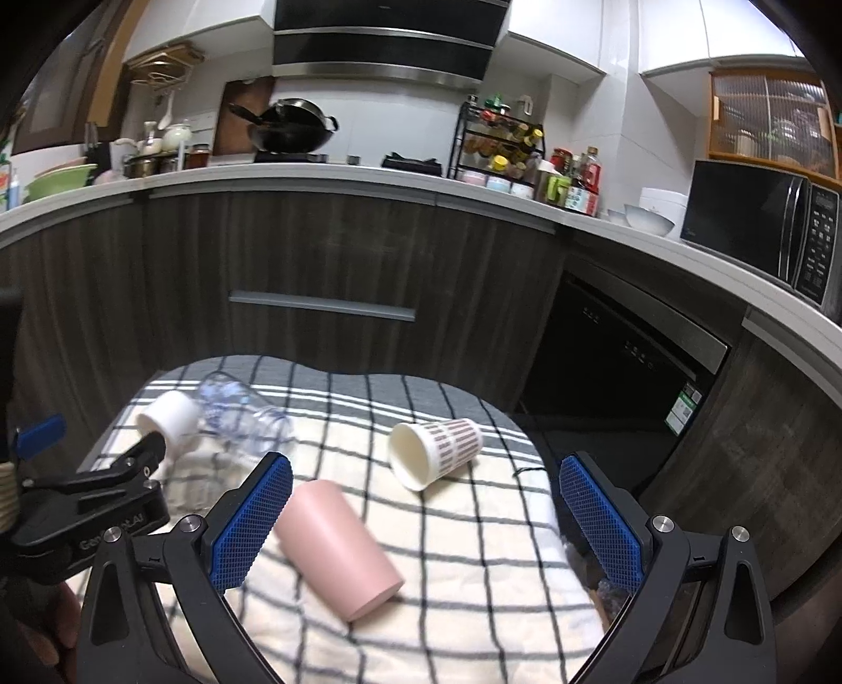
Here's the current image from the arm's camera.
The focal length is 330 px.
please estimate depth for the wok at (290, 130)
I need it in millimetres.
791 mm
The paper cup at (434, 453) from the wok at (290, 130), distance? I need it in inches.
42.1 in
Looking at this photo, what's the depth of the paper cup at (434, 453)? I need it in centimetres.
31.3 cm
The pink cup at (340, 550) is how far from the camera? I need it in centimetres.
20.2 cm
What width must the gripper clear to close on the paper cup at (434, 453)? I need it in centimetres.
6.3 cm
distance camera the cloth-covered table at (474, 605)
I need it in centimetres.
22.5 cm
